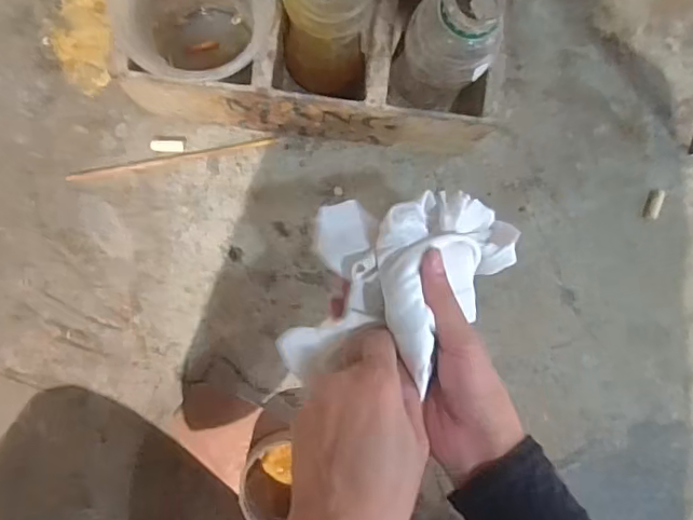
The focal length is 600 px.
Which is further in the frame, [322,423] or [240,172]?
[240,172]

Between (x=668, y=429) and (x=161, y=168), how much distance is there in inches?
21.42

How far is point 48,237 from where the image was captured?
554 millimetres

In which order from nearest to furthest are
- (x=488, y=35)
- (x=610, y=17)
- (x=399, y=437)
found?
1. (x=399, y=437)
2. (x=488, y=35)
3. (x=610, y=17)

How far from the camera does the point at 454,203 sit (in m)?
0.418

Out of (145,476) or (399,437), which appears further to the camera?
(145,476)

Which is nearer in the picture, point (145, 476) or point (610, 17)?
point (145, 476)

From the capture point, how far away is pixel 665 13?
2.039ft

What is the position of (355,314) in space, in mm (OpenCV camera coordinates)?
(6, 35, 391)

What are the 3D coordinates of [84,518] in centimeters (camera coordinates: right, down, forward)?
(-23.6, 23.3, 54.4)

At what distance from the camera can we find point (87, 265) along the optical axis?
54.8cm

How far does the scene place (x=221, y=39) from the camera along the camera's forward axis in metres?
0.526

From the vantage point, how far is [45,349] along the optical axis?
1.804 ft

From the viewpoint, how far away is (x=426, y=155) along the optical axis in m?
0.581

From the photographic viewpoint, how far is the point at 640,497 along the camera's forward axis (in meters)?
0.582

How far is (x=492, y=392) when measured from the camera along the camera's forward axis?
371 millimetres

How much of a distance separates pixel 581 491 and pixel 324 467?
1.223 feet

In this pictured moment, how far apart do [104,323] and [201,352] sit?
0.092 meters

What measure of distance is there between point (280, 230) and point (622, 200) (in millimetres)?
337

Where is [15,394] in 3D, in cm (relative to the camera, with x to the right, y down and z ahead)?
(-29.9, 12.1, 54.5)

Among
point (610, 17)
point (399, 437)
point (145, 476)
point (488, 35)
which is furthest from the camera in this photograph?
point (610, 17)

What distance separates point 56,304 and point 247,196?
199 mm

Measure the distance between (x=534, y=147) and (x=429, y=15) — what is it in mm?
221
